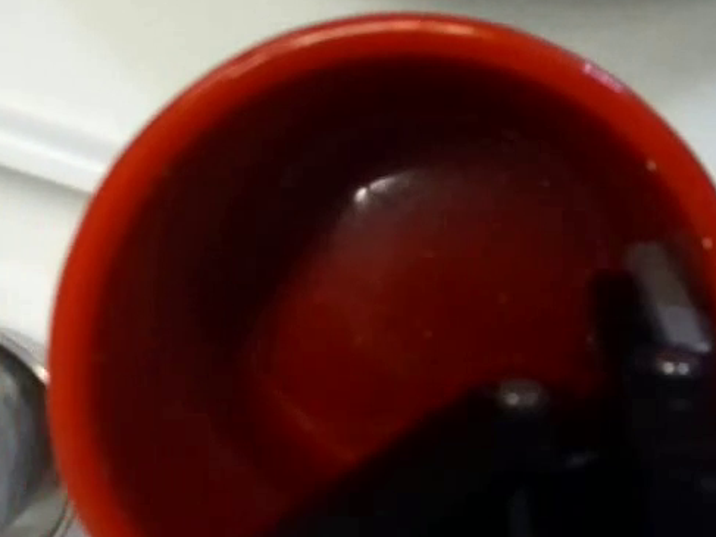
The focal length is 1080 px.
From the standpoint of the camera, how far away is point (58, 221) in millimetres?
412

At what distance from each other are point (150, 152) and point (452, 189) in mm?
66

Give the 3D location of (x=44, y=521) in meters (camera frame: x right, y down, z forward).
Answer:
(-0.110, 0.090, 0.411)

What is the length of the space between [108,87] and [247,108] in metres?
0.265

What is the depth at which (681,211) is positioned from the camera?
0.470 feet

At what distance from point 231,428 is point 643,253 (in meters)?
0.078

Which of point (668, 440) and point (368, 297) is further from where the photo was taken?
point (368, 297)

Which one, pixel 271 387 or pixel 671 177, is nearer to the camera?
pixel 671 177

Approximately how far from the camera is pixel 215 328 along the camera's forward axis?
0.632 feet

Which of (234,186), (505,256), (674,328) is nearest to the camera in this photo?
(674,328)

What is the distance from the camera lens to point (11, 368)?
398mm

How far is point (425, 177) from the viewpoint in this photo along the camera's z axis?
0.197 meters

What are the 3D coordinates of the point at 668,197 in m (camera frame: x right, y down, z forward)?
(0.043, -0.010, 0.145)

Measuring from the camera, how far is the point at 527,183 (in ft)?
0.634

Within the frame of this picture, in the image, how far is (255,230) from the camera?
19.3 cm

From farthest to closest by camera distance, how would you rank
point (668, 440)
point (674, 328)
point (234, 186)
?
point (234, 186)
point (674, 328)
point (668, 440)

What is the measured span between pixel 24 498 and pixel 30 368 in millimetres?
45

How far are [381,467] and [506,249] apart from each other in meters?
0.093

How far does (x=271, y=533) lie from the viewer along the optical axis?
0.102 m

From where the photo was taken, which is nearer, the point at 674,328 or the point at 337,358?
the point at 674,328

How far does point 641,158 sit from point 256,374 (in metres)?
0.088

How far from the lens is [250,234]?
193mm

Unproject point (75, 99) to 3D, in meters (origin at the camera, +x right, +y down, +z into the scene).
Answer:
(-0.101, -0.062, 0.405)
